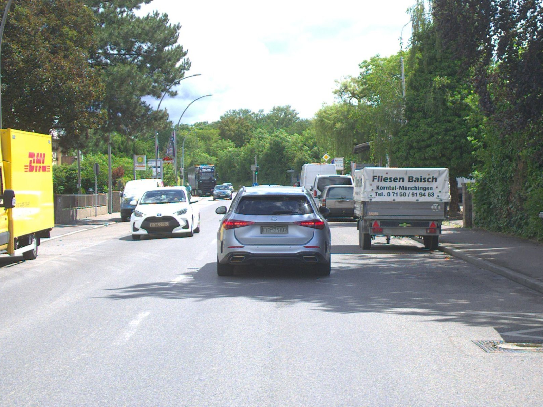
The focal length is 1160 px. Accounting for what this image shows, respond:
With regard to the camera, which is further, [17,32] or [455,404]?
[17,32]

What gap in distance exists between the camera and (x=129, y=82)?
47.3 m

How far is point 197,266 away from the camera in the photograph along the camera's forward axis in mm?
20741

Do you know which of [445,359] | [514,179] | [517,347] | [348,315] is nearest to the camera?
[445,359]

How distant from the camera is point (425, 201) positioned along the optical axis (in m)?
24.7

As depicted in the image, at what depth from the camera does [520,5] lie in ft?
70.3

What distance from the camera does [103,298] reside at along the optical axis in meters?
15.4

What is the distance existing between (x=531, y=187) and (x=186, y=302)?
13.9 metres

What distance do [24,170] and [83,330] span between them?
1172 cm

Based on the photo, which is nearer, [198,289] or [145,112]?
[198,289]

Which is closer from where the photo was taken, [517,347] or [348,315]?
[517,347]

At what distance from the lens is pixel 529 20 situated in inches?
820

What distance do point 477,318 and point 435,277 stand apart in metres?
5.60

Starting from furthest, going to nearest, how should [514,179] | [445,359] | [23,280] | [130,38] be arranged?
1. [130,38]
2. [514,179]
3. [23,280]
4. [445,359]

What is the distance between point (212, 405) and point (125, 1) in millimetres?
44579

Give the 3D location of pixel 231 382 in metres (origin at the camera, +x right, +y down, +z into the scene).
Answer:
(-0.30, 1.35, 8.86)

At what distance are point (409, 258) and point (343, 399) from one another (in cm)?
1487

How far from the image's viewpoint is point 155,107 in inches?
1896

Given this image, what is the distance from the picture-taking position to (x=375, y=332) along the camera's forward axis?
38.7ft

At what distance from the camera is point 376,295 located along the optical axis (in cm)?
1560

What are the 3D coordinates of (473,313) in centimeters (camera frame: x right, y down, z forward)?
(237, 129, 1363)

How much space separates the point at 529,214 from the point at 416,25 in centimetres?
1735

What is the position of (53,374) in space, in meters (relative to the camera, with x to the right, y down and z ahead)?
(-1.75, 1.36, 9.37)
